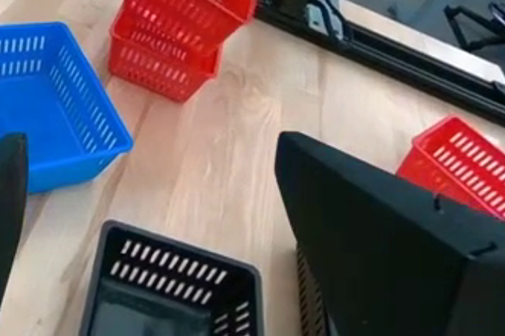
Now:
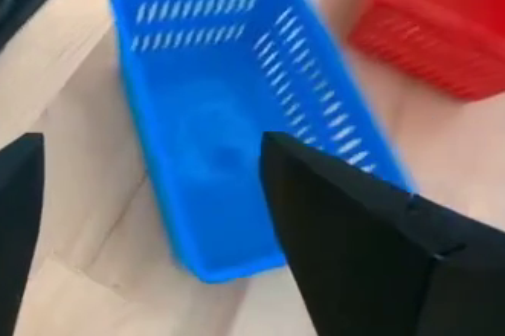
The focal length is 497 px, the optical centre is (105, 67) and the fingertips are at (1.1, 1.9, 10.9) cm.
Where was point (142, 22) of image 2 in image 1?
out of view
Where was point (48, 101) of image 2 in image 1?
out of view
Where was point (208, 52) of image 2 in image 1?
[18, 79]
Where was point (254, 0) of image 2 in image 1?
[43, 42]
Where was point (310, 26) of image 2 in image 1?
[77, 56]
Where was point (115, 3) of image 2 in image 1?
out of view
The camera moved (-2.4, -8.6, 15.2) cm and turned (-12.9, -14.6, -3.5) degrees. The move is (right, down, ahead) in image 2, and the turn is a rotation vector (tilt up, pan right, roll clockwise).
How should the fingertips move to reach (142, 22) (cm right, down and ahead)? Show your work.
In image 1: out of view, so can't triangulate
Depth by eye ≈ 28.2 cm
Right of the camera = (x - centre x) * depth / focal length = (142 - 105) * 28.2 / 497 = 2.1 cm
Down from the camera = (y - centre y) * depth / focal length = (22 - 67) * 28.2 / 497 = -2.6 cm
From the fingertips = (right, down, depth) - fingertips = (2.1, -2.6, 28.2) - (1.1, 1.9, 10.9) = (1.0, -4.5, 17.3) cm
If I closed now, would that point be between the fingertips? no
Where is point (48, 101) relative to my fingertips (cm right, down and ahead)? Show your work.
In image 1: out of view, so can't triangulate
Depth by eye ≈ 28.1 cm
Right of the camera = (x - centre x) * depth / focal length = (48 - 105) * 28.1 / 497 = -3.2 cm
Down from the camera = (y - centre y) * depth / focal length = (101 - 67) * 28.1 / 497 = 1.9 cm
From the fingertips = (right, down, depth) - fingertips = (-3.2, 1.9, 28.1) - (1.1, 1.9, 10.9) = (-4.3, 0.0, 17.2) cm
If I closed now, would that point be between the fingertips? no
